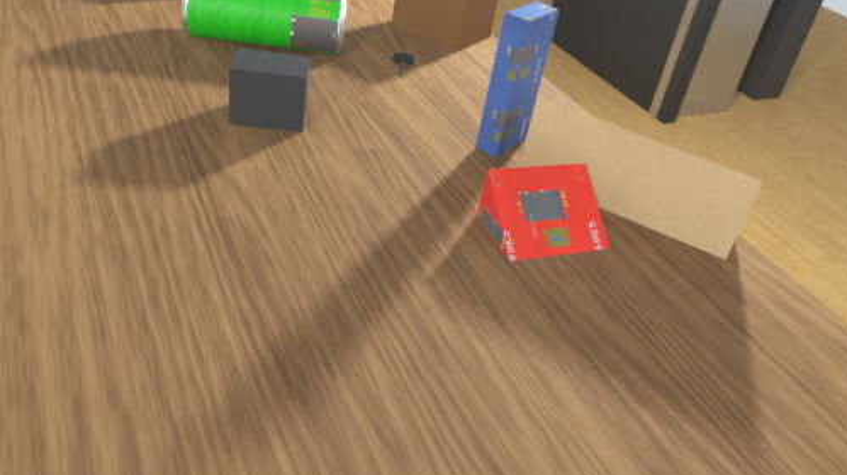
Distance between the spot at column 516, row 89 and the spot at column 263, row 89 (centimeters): 18
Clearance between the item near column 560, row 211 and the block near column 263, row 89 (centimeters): 15
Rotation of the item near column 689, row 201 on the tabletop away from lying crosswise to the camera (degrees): 30
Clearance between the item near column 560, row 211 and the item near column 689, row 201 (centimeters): 1
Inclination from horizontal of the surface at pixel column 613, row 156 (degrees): 90
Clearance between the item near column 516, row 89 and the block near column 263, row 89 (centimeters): 13
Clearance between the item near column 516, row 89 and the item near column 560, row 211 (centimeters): 7
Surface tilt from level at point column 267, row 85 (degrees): 90
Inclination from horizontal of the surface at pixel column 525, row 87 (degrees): 90
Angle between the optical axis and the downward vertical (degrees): 54
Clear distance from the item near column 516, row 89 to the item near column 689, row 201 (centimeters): 2
